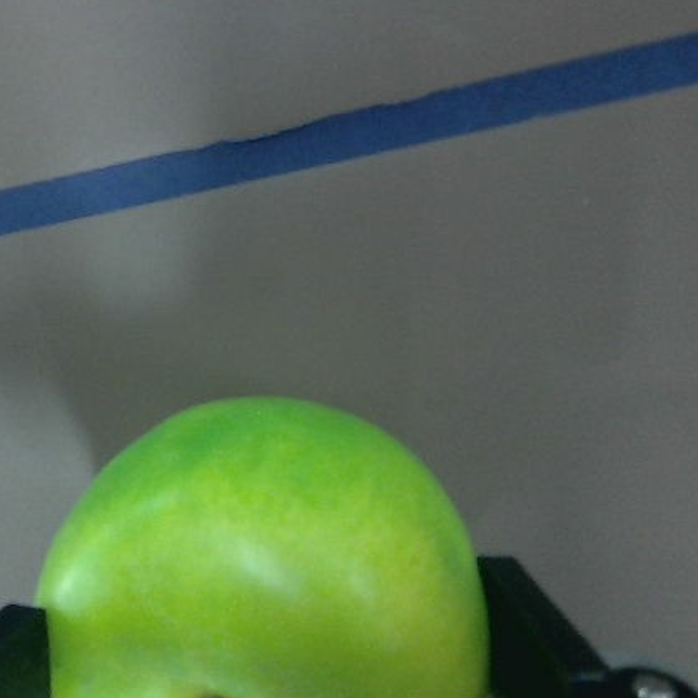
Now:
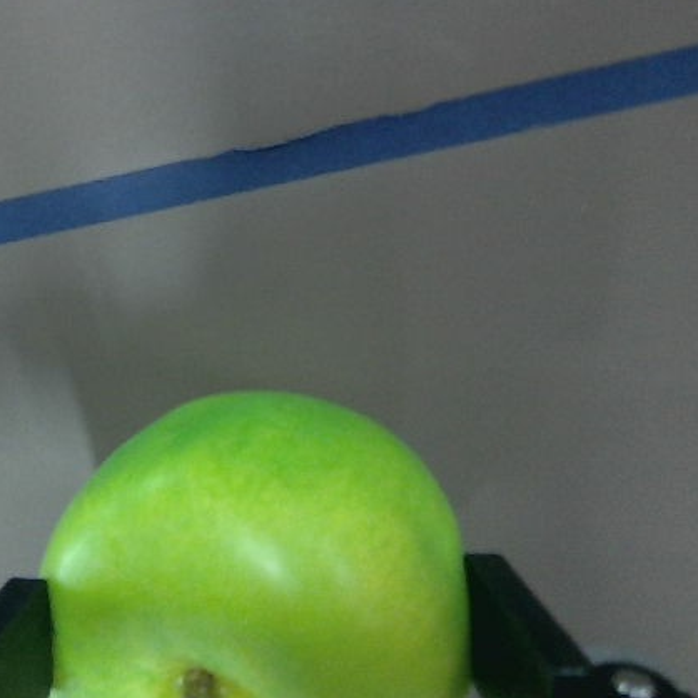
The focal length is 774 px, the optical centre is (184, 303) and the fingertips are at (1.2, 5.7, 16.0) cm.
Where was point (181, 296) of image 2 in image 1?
[169, 293]
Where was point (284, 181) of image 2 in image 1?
[276, 173]
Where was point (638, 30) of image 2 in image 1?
[642, 14]
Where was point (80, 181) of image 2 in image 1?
[63, 174]
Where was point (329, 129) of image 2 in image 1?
[323, 119]
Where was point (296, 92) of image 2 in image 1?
[287, 80]
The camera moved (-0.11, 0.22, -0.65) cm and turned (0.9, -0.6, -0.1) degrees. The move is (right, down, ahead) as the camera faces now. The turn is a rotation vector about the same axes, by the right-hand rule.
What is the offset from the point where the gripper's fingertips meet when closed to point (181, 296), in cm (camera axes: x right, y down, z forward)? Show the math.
Same point in image 1: (169, 293)
Lens distortion: small
Corrected for the turn = (169, 293) rotated by (-0.9, 0.6, 0.1) degrees = (177, 305)
Shift in y = 305 - 296 = 9 px, too small to triangulate
Depth by eye: about 17.6 cm
Right of the camera = (x - centre x) * depth / focal length = (181 - 184) * 17.6 / 774 = -0.1 cm
Down from the camera = (y - centre y) * depth / focal length = (296 - 303) * 17.6 / 774 = -0.2 cm
Offset = (right, down, depth) - fingertips = (-0.1, -0.2, 17.6) - (1.2, 5.7, 16.0) = (-1.3, -5.9, 1.6) cm
Between the fingers? no
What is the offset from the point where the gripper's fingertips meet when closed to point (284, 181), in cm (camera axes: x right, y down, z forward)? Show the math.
Same point in image 1: (276, 173)
Lens distortion: small
Corrected for the turn = (276, 173) rotated by (-0.9, 0.6, 0.1) degrees = (284, 185)
Shift in y = 185 - 181 = 4 px, too small to triangulate
Depth by eye: about 16.9 cm
Right of the camera = (x - centre x) * depth / focal length = (284 - 184) * 16.9 / 774 = 2.2 cm
Down from the camera = (y - centre y) * depth / focal length = (181 - 303) * 16.9 / 774 = -2.7 cm
Offset = (right, down, depth) - fingertips = (2.2, -2.7, 16.9) - (1.2, 5.7, 16.0) = (1.0, -8.4, 0.9) cm
Between the fingers? no
